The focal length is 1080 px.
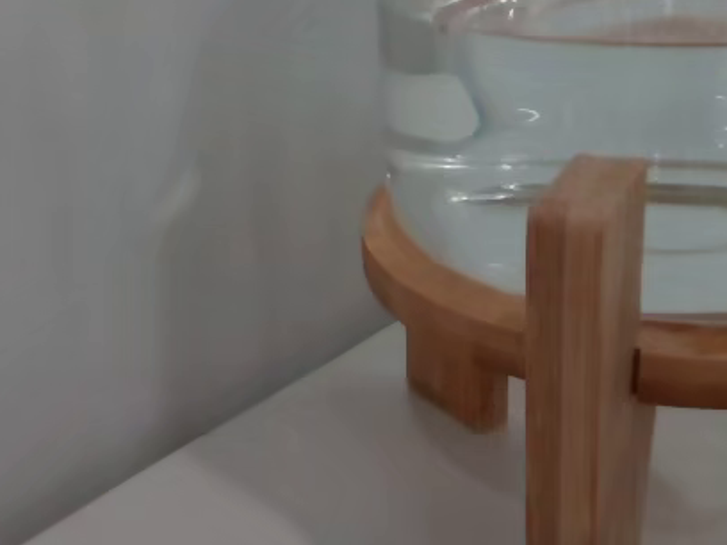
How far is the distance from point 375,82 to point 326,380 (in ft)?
0.381

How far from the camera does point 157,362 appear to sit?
37.4cm

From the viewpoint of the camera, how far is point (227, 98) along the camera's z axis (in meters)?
0.364

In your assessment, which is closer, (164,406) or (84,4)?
(84,4)

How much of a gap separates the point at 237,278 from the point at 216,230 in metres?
0.023

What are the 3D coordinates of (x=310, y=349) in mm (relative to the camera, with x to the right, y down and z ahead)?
(-21, 31, 433)

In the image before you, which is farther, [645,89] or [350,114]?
[350,114]

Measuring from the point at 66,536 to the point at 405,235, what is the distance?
14.8 centimetres

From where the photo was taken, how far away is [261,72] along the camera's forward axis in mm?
373

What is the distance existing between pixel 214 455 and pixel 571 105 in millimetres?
197

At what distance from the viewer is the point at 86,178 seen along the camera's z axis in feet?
1.083

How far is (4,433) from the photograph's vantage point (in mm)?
334

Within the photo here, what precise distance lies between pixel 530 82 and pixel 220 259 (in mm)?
181

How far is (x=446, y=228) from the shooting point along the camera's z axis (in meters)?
0.257

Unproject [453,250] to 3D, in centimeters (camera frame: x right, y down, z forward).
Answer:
(2.1, -0.5, 25.7)

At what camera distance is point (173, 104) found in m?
0.347

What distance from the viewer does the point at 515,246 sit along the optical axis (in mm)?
241

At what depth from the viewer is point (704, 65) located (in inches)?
8.55

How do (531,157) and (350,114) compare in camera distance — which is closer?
(531,157)

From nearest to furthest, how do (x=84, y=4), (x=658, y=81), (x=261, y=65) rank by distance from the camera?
1. (x=658, y=81)
2. (x=84, y=4)
3. (x=261, y=65)

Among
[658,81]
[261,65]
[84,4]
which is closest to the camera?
[658,81]

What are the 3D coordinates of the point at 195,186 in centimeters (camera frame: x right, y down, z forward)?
(-5.7, -2.9, 36.5)
